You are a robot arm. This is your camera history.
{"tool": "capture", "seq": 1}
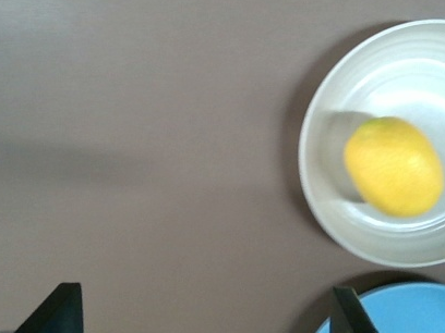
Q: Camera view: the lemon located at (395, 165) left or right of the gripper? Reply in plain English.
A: For alignment with the lemon located at (395, 165), the direction of travel is right.
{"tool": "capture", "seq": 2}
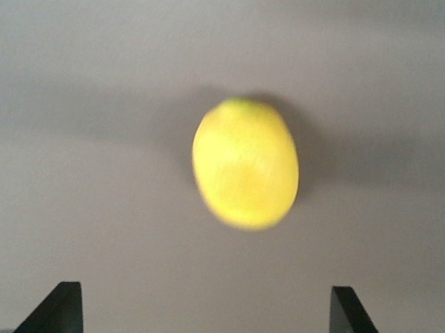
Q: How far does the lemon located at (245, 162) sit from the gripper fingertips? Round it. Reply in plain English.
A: The Euclidean distance from the gripper fingertips to the lemon located at (245, 162) is 10 cm.
